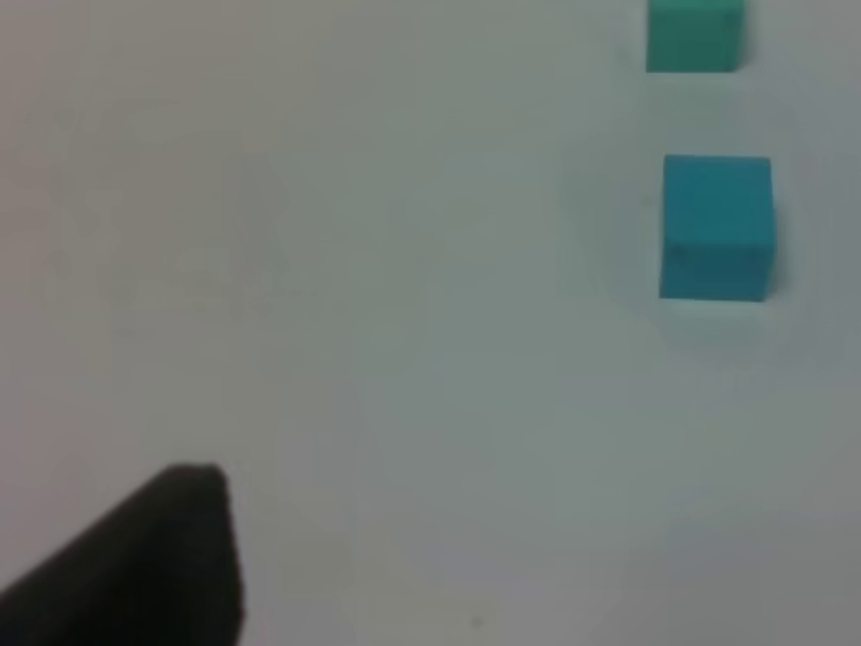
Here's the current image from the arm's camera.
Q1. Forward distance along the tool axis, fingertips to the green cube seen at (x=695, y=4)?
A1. Close to 0.347 meters.

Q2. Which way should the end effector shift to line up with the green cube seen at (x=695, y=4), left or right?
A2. That's right.

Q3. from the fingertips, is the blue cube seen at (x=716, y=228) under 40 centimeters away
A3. yes

